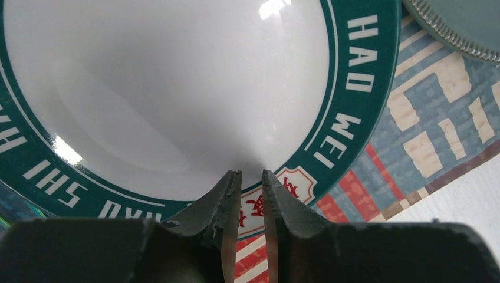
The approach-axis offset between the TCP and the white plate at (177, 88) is 2 centimeters.
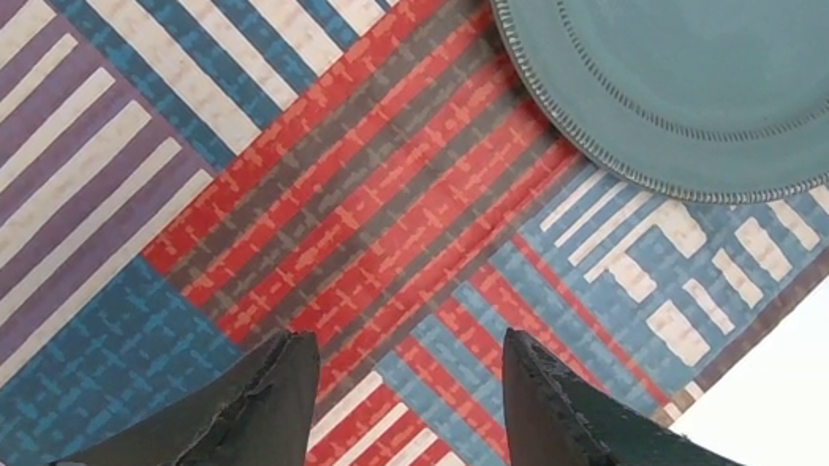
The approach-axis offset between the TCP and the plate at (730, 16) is 19 centimeters.
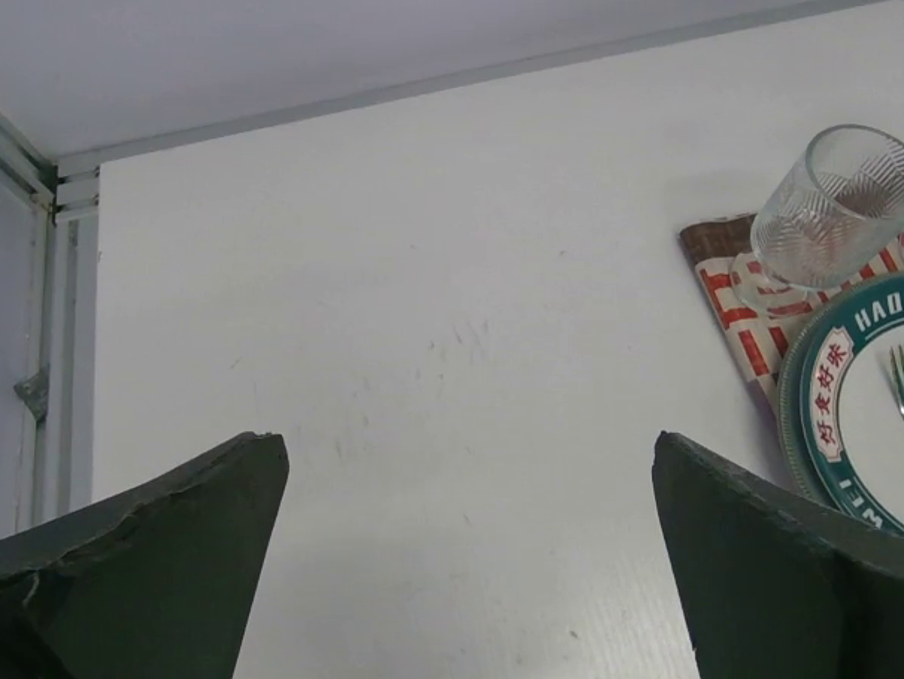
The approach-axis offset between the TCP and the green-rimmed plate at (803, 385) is 16 centimeters.
